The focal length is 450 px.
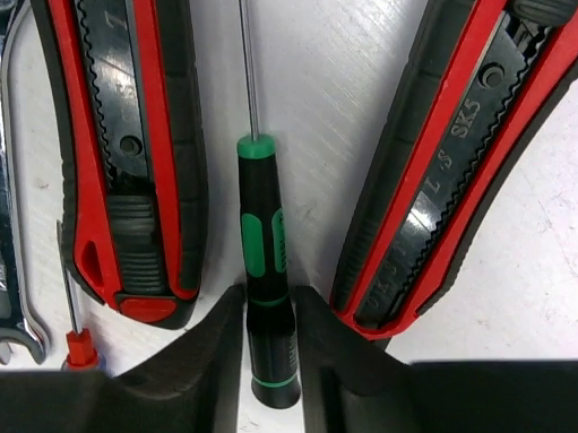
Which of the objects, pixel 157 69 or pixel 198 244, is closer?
pixel 157 69

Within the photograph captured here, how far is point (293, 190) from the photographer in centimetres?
12.8

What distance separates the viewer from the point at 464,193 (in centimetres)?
11.2

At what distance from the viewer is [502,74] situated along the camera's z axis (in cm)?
9.7

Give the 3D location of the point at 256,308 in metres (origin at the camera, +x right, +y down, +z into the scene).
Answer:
(-0.010, 0.028, 0.136)

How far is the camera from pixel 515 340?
16.2cm

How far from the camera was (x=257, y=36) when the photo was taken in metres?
0.106

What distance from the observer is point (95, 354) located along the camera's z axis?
0.510 feet

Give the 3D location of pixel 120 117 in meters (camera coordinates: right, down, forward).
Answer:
(-0.039, -0.023, 0.103)

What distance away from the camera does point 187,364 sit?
8.1cm

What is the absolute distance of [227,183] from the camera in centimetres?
12.6

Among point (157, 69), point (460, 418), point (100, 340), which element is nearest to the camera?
point (460, 418)

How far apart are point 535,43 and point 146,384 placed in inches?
3.90

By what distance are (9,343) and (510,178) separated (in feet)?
0.582

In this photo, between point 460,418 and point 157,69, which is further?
point 157,69

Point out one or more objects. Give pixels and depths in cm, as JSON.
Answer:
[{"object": "red-black pliers", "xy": [122, 121], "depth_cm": 10.3}, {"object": "table", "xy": [360, 42], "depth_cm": 10.7}, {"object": "slim green screwdriver", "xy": [266, 223], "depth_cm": 12.2}]

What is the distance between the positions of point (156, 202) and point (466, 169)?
0.252 ft

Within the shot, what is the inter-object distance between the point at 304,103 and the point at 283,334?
0.071 m
